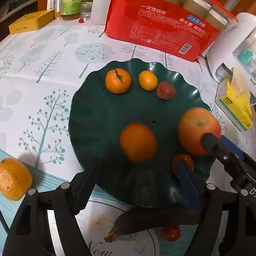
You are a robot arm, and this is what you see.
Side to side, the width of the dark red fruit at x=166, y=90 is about 3.2 centimetres.
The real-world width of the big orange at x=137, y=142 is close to 4.1 centimetres.
